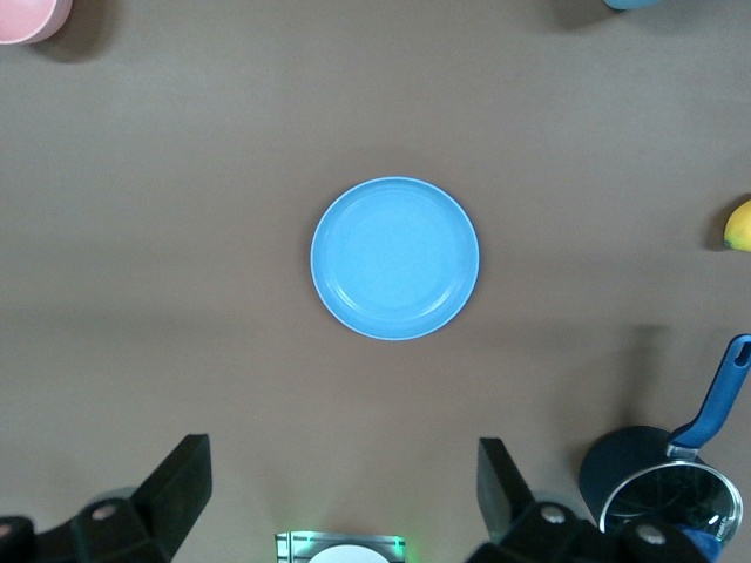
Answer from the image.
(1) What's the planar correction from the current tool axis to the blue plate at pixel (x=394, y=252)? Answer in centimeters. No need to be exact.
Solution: 3 cm right, 5 cm up
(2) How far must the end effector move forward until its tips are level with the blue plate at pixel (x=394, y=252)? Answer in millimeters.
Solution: Approx. 395 mm
